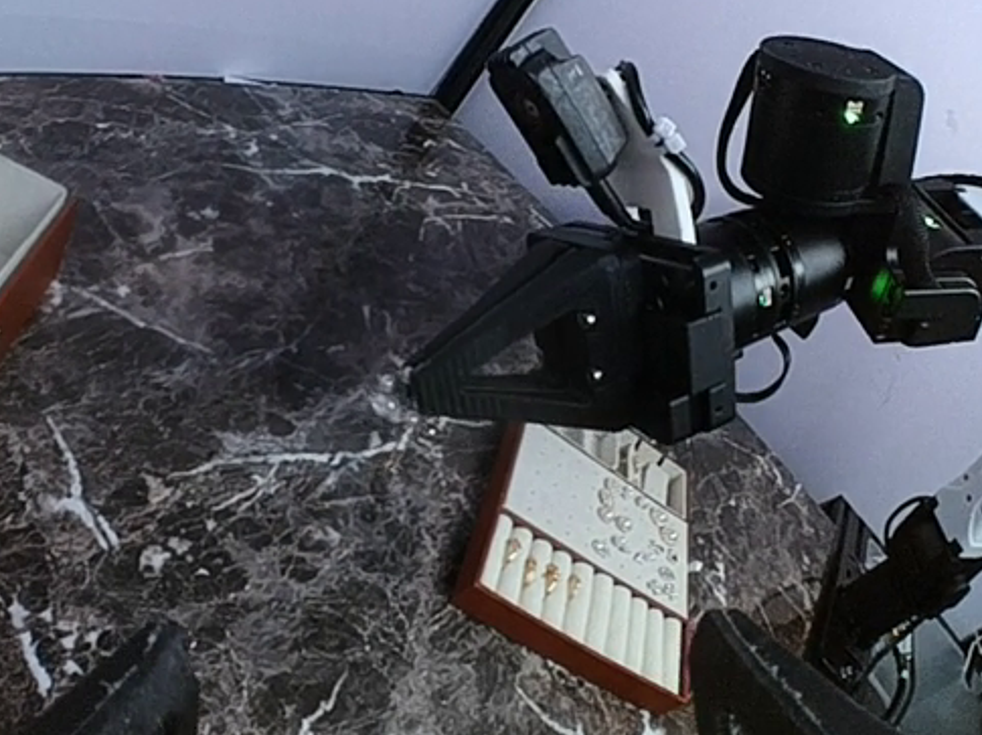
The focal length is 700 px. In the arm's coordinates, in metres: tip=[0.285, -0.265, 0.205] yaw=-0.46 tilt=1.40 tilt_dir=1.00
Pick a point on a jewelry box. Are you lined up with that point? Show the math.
Jewelry box: at (576, 567)
Where the gripper would land if lowered vertically: below the picture
Error right in the picture ≈ 0.196 m
Error up in the picture ≈ 0.167 m
Picture right, in the arm's axes = (cos(yaw), sin(yaw)) = (cos(-0.46), sin(-0.46)) = (0.896, -0.444)
Picture up, in the arm's axes = (-sin(yaw), cos(yaw)) = (0.444, 0.896)
Move = error right × picture right + error up × picture up = 0.196 × (0.896, -0.444) + 0.167 × (0.444, 0.896) = (0.250, 0.063) m
Target = tip + move = (0.285, -0.265) + (0.250, 0.063) = (0.535, -0.202) m
Length of the move = √(0.250² + 0.063²) = 0.258 m
Lined up (within 0.02 m)? 0.258 ≥ 0.02, so no
